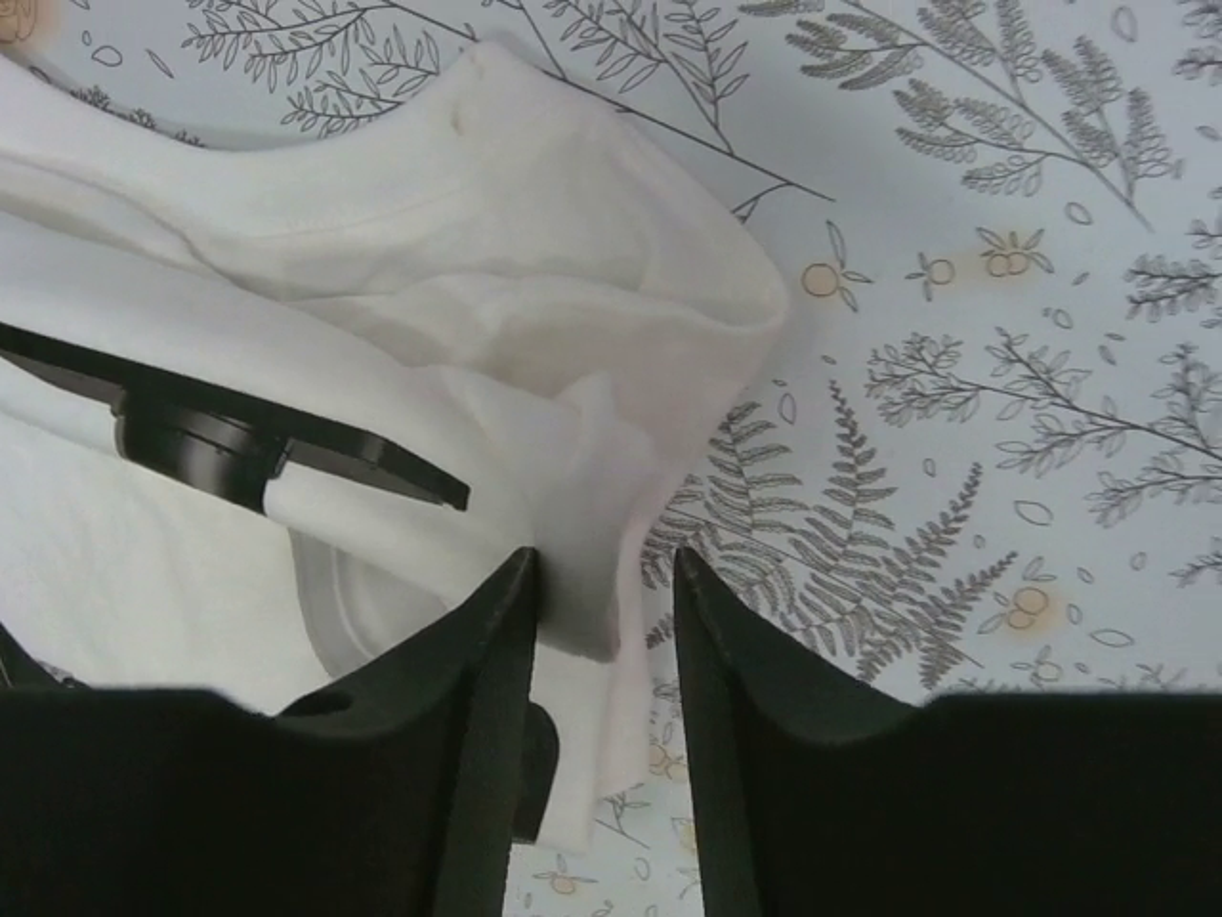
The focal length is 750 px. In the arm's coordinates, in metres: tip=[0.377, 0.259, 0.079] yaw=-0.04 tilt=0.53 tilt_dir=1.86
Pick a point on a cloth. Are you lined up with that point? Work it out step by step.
Cloth: pixel (482, 277)
Where the gripper would land: (619, 528)
Error right in the picture ≈ -0.042 m
Error up in the picture ≈ 0.047 m
Picture right, in the arm's axes = (cos(yaw), sin(yaw)) = (cos(-0.04), sin(-0.04)) = (0.999, -0.040)
Picture up, in the arm's axes = (-sin(yaw), cos(yaw)) = (0.040, 0.999)
Move = error right × picture right + error up × picture up = -0.042 × (0.999, -0.040) + 0.047 × (0.040, 0.999) = (-0.040, 0.049) m
Goal = tip + move = (0.377, 0.259) + (-0.040, 0.049) = (0.337, 0.308) m
Distance to move = √((-0.040)² + 0.049²) = 0.063 m
Lined up (within 0.02 m)? 0.063 ≥ 0.02, so no
